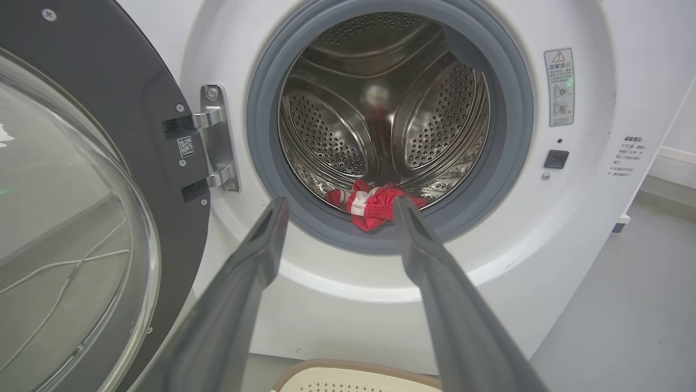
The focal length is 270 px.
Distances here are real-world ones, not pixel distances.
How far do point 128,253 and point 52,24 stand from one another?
0.195 m

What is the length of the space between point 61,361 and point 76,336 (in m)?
0.023

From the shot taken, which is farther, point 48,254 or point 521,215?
point 521,215

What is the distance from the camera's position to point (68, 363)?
8.81 inches

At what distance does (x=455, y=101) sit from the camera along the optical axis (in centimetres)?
67.3

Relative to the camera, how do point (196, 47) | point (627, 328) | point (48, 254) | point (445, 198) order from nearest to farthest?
1. point (48, 254)
2. point (196, 47)
3. point (445, 198)
4. point (627, 328)

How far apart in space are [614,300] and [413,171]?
66.5cm

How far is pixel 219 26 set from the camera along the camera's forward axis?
0.932ft

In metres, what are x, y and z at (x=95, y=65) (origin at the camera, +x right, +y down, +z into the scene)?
(-0.196, -0.096, 0.200)

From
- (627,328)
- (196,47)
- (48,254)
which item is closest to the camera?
(48,254)

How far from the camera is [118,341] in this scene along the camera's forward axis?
0.718ft

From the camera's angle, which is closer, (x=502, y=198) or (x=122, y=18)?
(x=122, y=18)

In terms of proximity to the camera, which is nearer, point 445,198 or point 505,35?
point 505,35

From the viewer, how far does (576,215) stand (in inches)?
12.62

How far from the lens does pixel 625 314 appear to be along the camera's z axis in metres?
0.666

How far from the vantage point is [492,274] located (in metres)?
0.381

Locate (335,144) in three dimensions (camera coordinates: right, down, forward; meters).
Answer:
(-0.031, -0.122, 0.754)

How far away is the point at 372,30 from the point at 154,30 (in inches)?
17.27

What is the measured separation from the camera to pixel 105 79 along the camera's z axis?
20.9cm

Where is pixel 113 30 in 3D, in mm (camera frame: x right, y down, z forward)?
(-187, -126, 206)

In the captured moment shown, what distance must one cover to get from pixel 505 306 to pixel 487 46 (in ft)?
1.214

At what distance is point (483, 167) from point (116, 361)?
0.438 metres

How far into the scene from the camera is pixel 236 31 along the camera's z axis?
28.7cm
